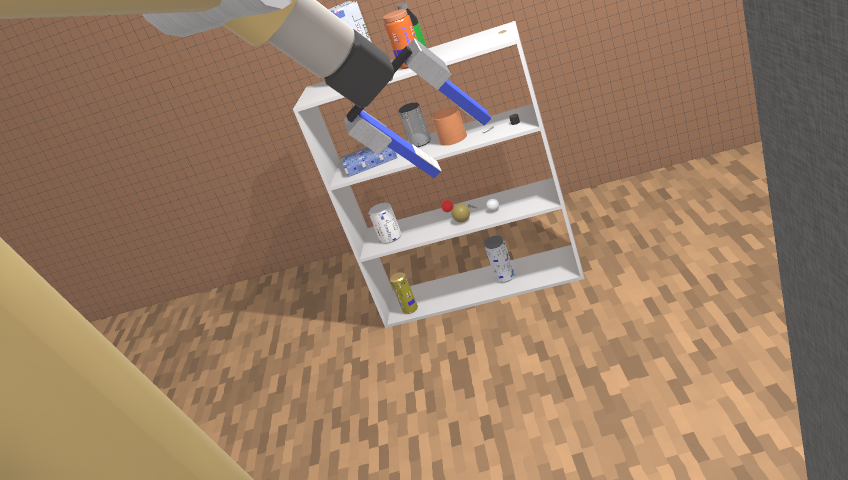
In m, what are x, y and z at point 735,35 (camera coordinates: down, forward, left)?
(-0.690, 2.619, -1.051)

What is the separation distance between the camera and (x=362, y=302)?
271.2cm

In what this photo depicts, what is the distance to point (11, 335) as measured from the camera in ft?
1.063

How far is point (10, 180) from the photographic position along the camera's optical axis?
9.906 ft

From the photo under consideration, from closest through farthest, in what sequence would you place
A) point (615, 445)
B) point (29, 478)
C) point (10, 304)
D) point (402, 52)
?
point (10, 304)
point (29, 478)
point (402, 52)
point (615, 445)

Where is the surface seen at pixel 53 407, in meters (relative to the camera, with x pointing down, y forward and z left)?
(0.073, 0.340, 0.162)

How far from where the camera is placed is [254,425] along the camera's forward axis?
2286mm

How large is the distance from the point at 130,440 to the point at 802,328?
0.466 meters

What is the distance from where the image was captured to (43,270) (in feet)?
10.537

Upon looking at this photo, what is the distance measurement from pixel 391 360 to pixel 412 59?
1.660 m

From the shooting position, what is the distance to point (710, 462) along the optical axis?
1643mm

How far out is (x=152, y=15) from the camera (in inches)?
27.26

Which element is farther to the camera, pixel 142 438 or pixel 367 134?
pixel 367 134

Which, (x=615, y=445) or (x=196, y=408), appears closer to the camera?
(x=615, y=445)

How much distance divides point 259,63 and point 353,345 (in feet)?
3.473

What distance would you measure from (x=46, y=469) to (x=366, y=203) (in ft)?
8.703

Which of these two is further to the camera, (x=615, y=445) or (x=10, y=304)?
(x=615, y=445)

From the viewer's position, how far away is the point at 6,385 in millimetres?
324

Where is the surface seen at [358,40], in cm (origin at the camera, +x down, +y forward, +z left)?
(-19.6, 76.3, 6.4)

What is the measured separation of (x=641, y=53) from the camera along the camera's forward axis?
2664mm

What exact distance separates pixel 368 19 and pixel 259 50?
0.404 m

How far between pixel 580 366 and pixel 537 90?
1110mm

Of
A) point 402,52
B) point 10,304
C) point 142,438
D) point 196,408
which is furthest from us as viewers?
point 196,408
